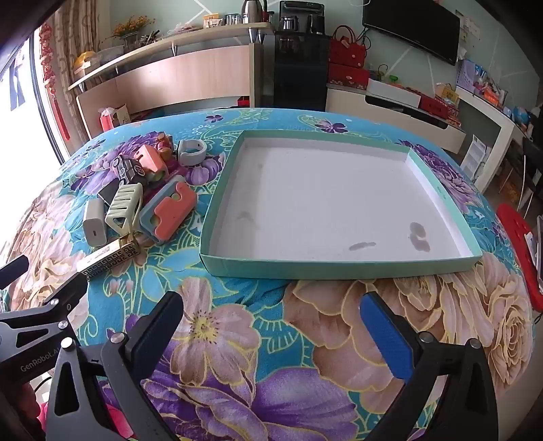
Find the distance between the spot at <329, 178> and the camera. I need it in inches.
10.1 in

I want the one farther from the camera, the spot at <171, 119> or the spot at <256, 296>.
the spot at <171, 119>

How far apart, point to point, are the spot at <187, 197> and the spot at <256, 296>, in inches?
5.1 in

which is deeper the spot at <226, 332> or the spot at <97, 217>
the spot at <97, 217>

Is the spot at <336, 93> set back farther from the camera than the spot at <187, 197>?
yes

